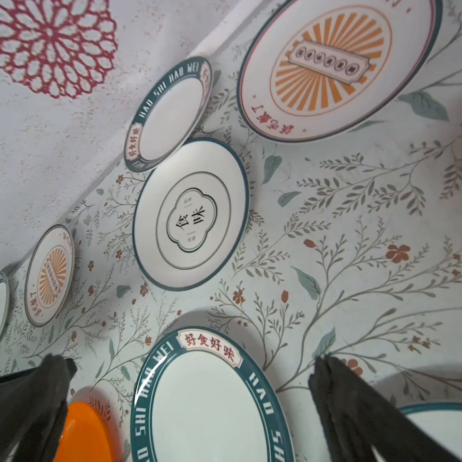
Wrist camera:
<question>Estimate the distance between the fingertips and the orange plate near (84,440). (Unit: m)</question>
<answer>0.355 meters</answer>
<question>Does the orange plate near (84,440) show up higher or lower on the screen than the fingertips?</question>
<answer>lower</answer>
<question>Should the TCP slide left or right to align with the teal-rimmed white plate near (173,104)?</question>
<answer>left</answer>
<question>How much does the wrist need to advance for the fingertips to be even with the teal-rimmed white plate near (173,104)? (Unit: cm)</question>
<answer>37.4 centimeters</answer>
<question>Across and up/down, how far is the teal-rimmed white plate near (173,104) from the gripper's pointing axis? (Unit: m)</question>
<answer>0.029 meters left and 0.063 meters up</answer>
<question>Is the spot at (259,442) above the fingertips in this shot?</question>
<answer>no</answer>
